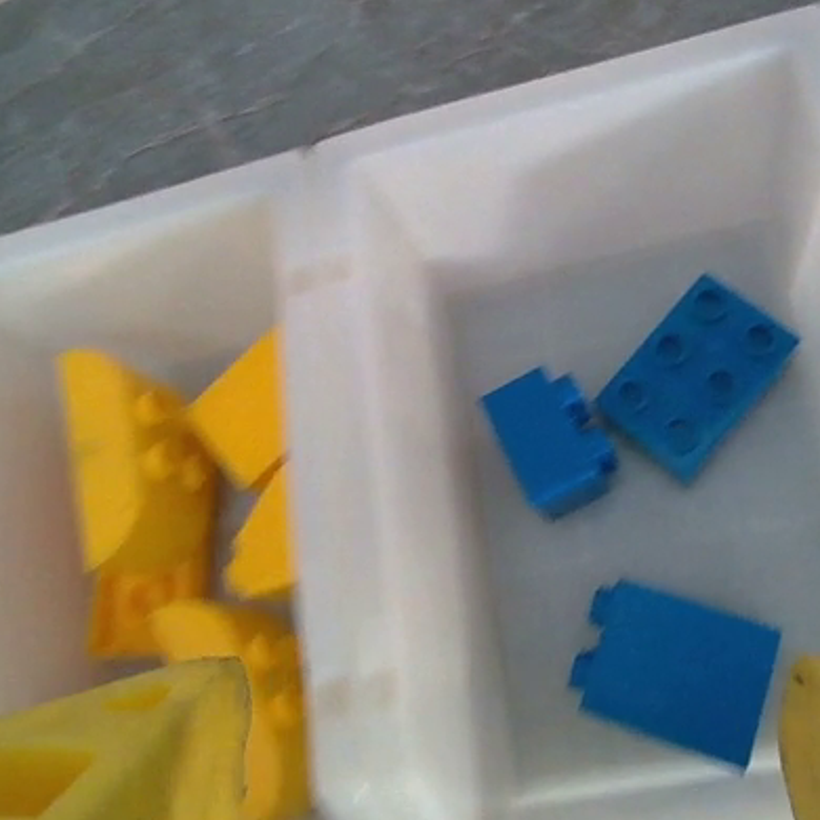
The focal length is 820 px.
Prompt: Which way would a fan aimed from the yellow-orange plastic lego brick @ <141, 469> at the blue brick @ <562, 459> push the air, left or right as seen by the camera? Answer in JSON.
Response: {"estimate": "right"}

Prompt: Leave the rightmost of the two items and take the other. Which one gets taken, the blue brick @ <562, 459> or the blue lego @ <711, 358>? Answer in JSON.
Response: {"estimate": "the blue brick"}

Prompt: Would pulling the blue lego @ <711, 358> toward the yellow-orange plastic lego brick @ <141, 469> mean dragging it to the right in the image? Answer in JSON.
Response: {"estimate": "no"}

